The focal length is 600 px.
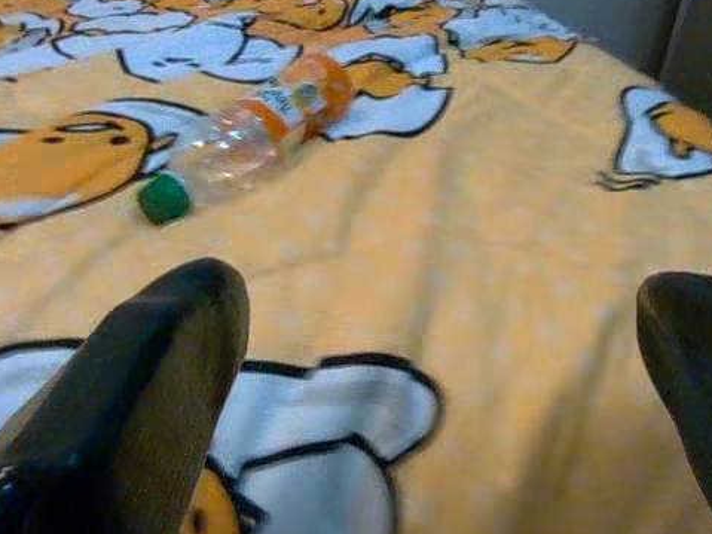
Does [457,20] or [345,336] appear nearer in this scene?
[345,336]

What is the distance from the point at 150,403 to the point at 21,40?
0.764 m

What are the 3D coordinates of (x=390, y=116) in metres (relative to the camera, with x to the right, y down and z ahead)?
(0.027, -0.118, 0.465)

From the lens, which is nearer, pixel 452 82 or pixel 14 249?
pixel 14 249

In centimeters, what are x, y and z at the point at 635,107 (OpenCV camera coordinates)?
(23.8, -13.5, 48.7)

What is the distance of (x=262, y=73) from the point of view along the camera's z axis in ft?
1.790

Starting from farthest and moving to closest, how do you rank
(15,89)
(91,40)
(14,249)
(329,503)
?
(91,40)
(15,89)
(14,249)
(329,503)

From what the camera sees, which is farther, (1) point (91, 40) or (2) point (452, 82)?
(1) point (91, 40)

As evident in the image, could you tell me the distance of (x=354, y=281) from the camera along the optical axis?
32.2 centimetres

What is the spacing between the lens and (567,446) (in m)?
0.291

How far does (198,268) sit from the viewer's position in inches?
3.86

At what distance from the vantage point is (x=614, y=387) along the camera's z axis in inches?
11.72

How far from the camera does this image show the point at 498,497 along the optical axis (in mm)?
281

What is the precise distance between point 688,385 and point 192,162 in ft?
1.173

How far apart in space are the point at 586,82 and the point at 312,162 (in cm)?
28.9

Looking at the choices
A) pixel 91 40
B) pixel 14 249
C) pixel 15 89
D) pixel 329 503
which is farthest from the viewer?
pixel 91 40

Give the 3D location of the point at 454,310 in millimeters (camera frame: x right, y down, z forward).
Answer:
(51, 22, 310)

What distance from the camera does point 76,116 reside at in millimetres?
438

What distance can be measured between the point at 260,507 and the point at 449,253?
160 millimetres

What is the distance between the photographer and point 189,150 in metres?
0.404

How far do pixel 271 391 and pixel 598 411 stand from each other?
0.527 feet

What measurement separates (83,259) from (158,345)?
0.962 ft

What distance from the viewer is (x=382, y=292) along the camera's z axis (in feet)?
1.040
